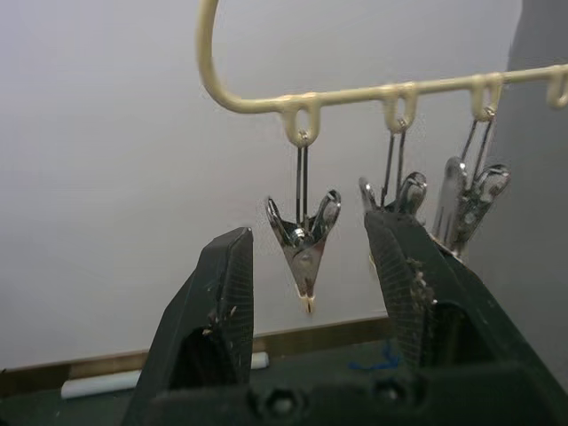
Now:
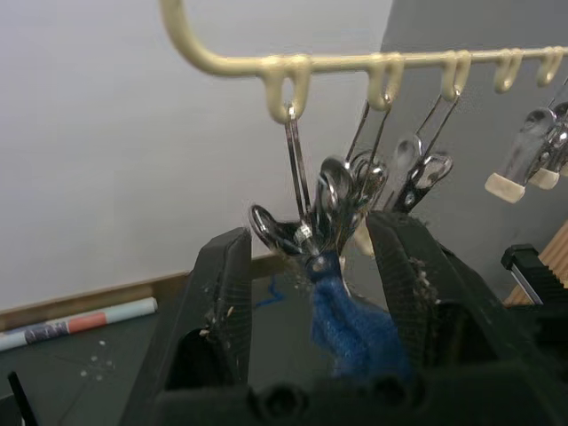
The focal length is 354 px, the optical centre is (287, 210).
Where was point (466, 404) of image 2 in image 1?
on the gripper
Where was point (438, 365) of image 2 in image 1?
on the gripper
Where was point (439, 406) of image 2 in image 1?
on the gripper
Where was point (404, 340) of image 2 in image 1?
on the gripper
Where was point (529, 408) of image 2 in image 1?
on the gripper
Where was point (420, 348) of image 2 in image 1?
on the gripper
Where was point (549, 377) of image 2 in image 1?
on the gripper
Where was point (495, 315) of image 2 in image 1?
on the gripper
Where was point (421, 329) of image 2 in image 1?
on the gripper
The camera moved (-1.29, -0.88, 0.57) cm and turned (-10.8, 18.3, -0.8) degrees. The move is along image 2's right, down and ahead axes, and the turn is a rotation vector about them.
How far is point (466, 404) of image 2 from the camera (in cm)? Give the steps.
In image 1: it moves with the camera, so can't triangulate
Depth ≈ 5.1 cm
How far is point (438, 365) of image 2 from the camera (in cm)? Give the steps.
In image 1: it moves with the camera, so can't triangulate
Depth ≈ 6.9 cm
